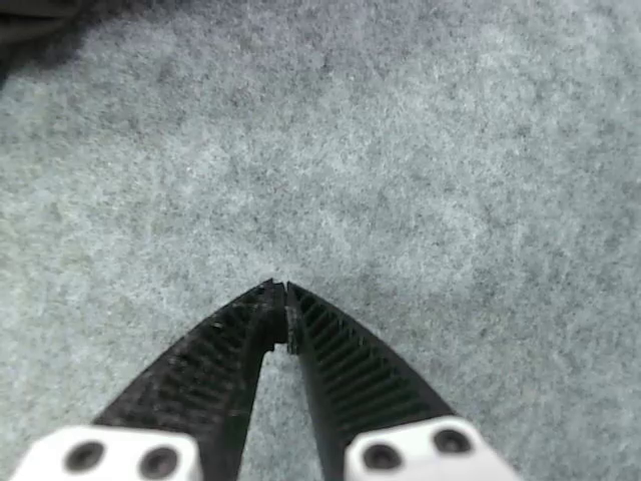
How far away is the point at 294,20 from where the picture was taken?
0.467 ft

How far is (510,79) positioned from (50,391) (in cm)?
16.4

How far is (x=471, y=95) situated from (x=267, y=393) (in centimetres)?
10.7

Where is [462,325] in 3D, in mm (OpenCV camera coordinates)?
(43, 27, 133)

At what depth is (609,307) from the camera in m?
0.132

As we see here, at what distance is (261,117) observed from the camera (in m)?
0.140

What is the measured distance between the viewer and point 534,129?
5.38 inches

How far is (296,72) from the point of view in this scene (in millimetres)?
141

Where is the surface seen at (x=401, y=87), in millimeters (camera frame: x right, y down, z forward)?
(26, -45, 139)

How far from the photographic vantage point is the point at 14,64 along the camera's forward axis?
14.2cm

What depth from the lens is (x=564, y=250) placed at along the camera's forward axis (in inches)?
5.27

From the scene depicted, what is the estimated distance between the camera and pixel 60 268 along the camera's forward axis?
0.136 meters

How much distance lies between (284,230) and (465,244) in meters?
0.054

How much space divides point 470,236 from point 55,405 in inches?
5.14

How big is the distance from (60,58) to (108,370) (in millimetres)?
97

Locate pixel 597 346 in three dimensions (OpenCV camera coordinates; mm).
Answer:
(82, 32, 132)

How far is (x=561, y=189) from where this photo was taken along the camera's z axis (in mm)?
135

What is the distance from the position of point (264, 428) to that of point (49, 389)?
0.209ft
